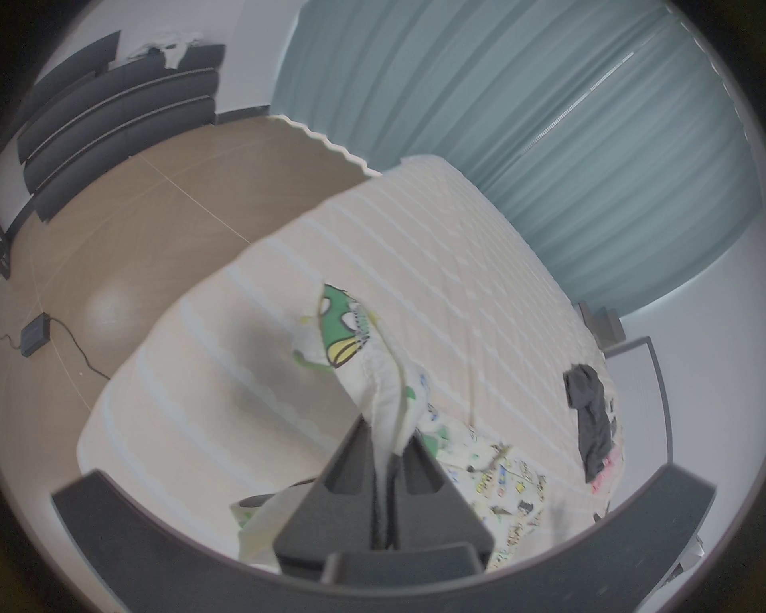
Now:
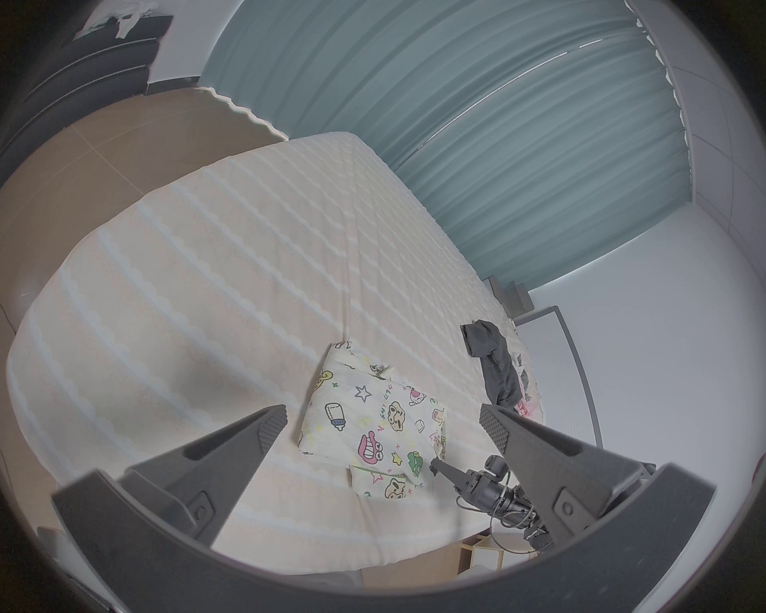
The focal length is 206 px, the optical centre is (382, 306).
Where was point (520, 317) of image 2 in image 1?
[611, 348]
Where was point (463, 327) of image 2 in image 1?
[566, 375]
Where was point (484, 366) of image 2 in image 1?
[580, 417]
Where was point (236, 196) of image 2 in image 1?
[351, 256]
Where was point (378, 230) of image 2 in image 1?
[488, 274]
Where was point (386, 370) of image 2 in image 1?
[507, 450]
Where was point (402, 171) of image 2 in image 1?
[491, 190]
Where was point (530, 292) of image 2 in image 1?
[622, 320]
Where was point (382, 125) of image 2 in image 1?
[465, 143]
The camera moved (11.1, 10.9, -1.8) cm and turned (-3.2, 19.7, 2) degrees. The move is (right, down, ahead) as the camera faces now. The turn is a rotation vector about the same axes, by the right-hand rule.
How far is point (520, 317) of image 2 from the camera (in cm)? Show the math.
In image 1: (611, 348)
Lens distortion: too large to triangulate
Estimated depth: about 174.9 cm
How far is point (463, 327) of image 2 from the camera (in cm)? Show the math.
In image 1: (566, 375)
Lens distortion: too large to triangulate
Estimated depth: about 77.0 cm
